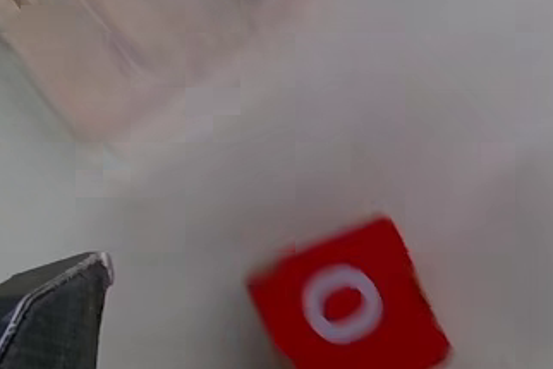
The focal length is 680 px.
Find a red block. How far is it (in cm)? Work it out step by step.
Pixel: (347, 314)
Edge pixels: (278, 349), (417, 287)
Size in pixels = sqrt((417 - 278)^2 + (349 - 287)^2) = 152 px
True size ≈ 2.7 cm
Depth = focal length * true size / size in pixels = 680 * 2.7 / 152 = 12.1 cm
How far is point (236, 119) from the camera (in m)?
0.132
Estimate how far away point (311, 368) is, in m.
0.115
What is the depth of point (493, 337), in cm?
12.0
